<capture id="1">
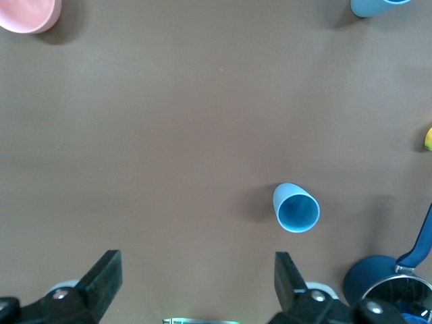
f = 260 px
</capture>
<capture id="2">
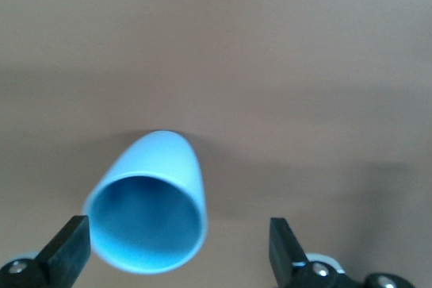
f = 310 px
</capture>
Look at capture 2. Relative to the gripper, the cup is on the left.
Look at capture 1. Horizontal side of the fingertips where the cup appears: right
